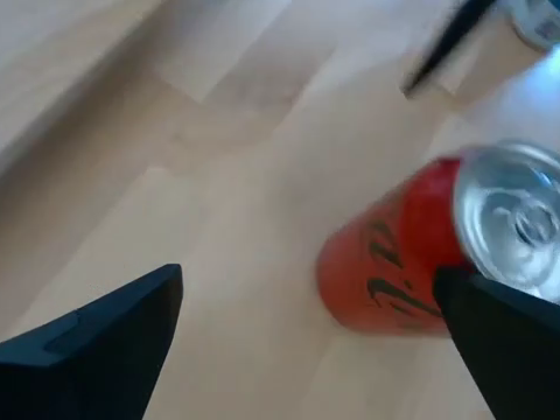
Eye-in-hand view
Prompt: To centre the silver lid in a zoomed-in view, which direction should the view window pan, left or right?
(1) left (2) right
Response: 2

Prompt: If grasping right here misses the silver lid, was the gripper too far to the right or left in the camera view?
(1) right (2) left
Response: 2

